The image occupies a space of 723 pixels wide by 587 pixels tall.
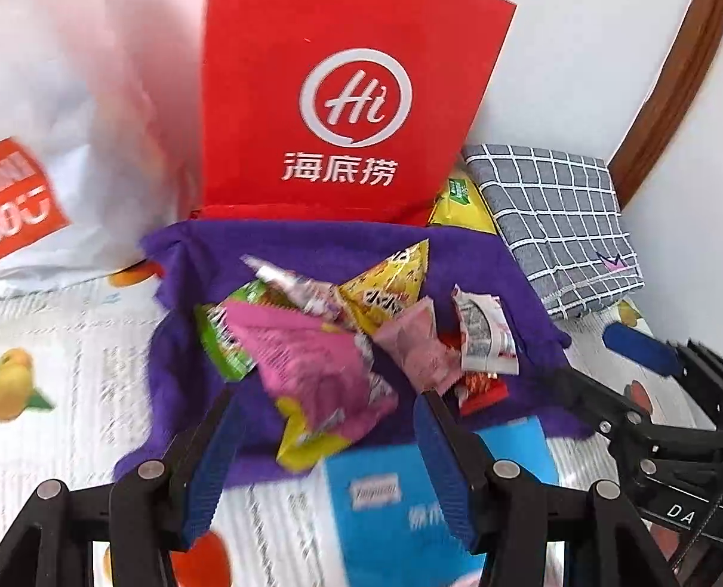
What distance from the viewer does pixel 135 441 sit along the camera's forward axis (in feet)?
0.636

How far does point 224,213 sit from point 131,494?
0.272m

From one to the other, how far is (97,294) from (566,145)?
0.651 m

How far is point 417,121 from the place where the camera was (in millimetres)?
274

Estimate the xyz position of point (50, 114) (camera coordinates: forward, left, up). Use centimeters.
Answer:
(13.6, 17.6, 10.8)

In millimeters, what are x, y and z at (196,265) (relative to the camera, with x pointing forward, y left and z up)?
(279, 134, 24)

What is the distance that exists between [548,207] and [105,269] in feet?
1.694

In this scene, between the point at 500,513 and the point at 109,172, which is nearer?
the point at 500,513

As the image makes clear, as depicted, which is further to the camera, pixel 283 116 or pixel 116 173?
pixel 283 116

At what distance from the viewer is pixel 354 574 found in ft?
0.456

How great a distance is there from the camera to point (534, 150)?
444mm

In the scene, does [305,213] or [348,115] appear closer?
[348,115]

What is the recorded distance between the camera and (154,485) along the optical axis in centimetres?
6.2

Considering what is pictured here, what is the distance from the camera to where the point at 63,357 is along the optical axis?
0.211 meters

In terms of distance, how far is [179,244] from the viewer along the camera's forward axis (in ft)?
0.875

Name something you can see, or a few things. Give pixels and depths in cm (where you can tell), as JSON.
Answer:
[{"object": "pale pink packet", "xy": [418, 350], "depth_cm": 27.2}, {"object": "magenta packet", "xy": [322, 373], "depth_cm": 19.8}, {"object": "small red sachet", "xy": [483, 388], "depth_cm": 27.8}, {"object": "white Miniso plastic bag", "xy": [6, 140]}, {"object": "yellow triangular packet", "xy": [394, 284], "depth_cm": 29.1}, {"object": "red paper bag", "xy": [352, 87], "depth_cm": 23.6}]

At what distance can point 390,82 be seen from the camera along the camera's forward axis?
240mm

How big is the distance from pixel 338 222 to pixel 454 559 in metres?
0.282
